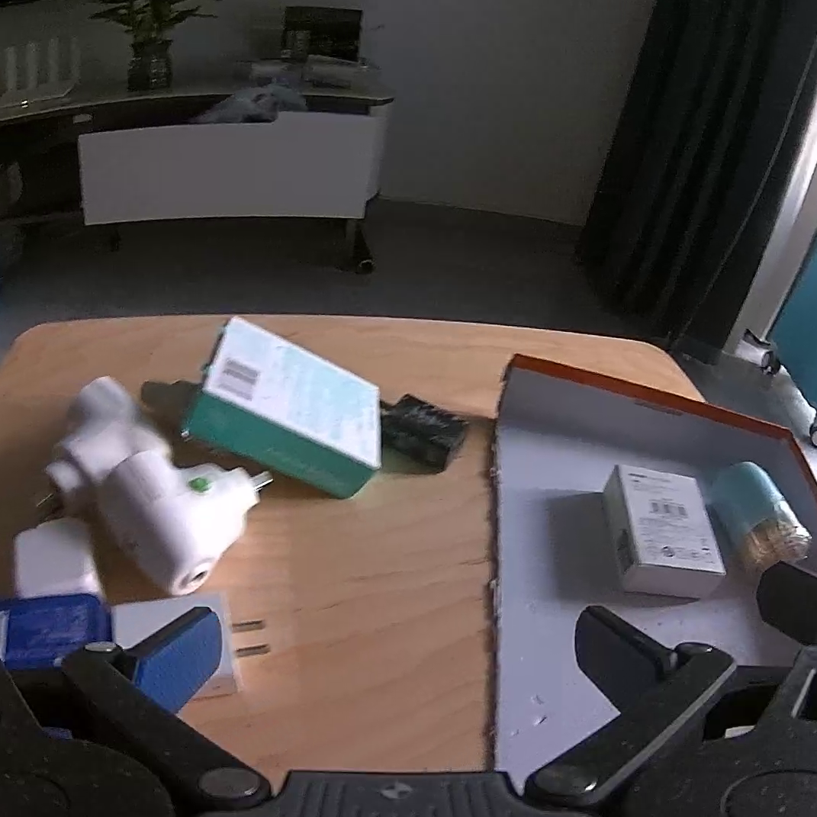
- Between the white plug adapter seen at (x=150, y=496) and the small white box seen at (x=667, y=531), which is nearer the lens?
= white plug adapter
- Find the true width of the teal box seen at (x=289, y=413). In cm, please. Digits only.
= 9.6
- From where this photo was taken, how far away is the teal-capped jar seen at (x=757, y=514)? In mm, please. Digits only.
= 285
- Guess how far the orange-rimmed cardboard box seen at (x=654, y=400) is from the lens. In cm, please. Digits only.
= 34.0
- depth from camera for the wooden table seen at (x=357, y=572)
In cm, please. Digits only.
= 26.9
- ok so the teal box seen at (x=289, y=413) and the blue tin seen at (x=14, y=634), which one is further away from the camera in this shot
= teal box
